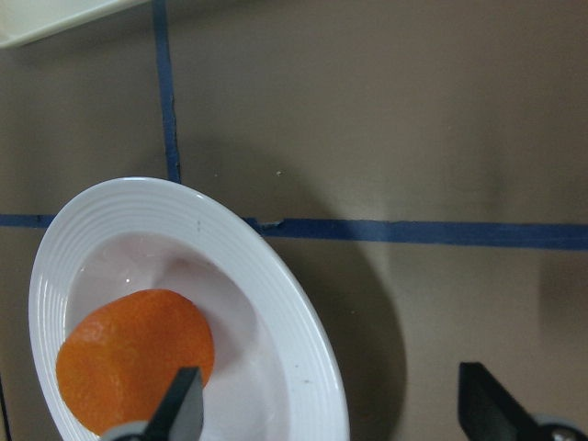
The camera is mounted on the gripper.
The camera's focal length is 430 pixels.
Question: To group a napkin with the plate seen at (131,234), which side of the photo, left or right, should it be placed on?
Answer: left

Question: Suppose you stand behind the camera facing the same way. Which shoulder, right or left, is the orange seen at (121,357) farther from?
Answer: right

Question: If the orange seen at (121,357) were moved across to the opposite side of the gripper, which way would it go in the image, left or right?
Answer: right

